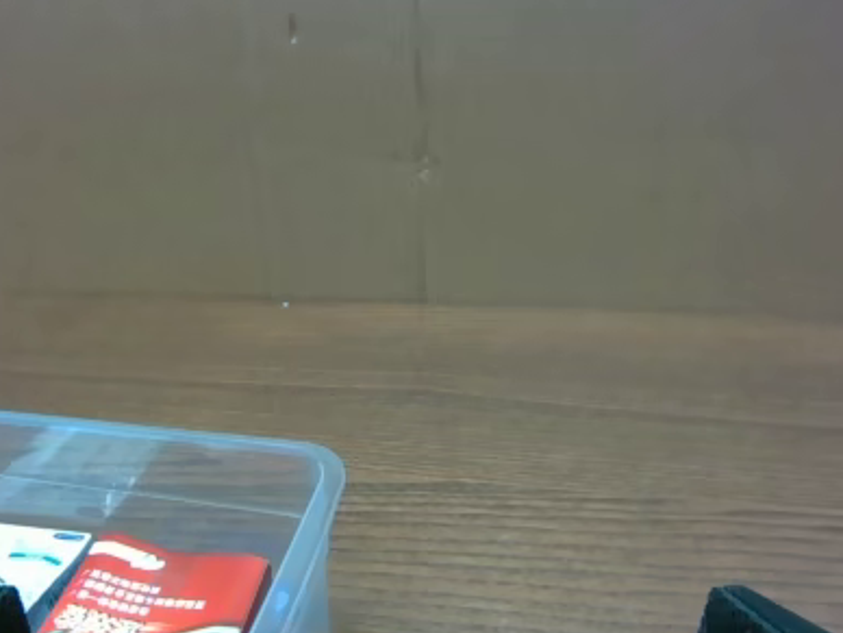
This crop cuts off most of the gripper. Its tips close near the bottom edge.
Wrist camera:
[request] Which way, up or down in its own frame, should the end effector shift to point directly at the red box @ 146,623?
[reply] down
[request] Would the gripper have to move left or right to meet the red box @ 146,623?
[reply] left
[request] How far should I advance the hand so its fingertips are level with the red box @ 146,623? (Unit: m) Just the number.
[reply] 0.117
